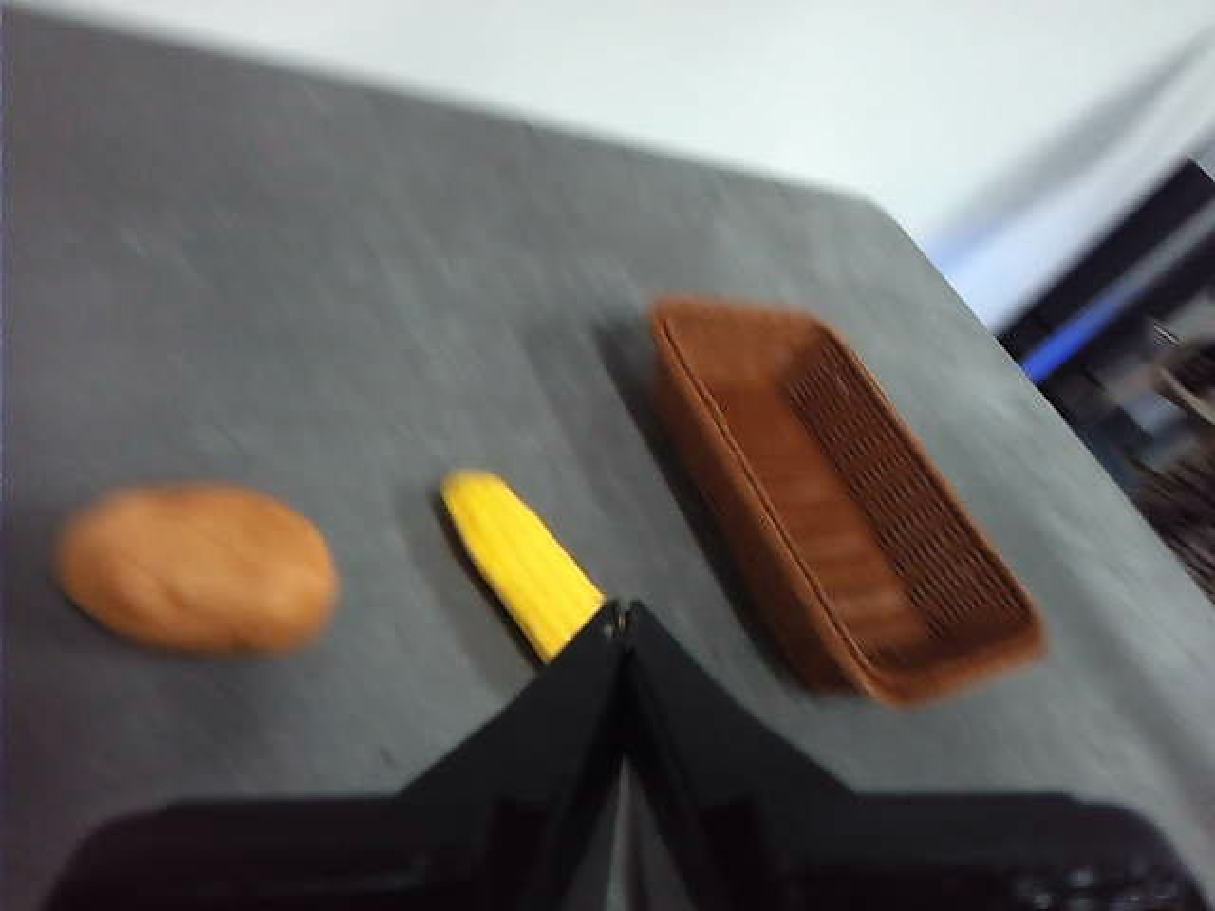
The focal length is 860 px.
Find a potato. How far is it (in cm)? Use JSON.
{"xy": [196, 566], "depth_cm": 30.5}
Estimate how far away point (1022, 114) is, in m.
1.125
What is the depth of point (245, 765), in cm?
32.1
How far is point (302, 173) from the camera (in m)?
0.580
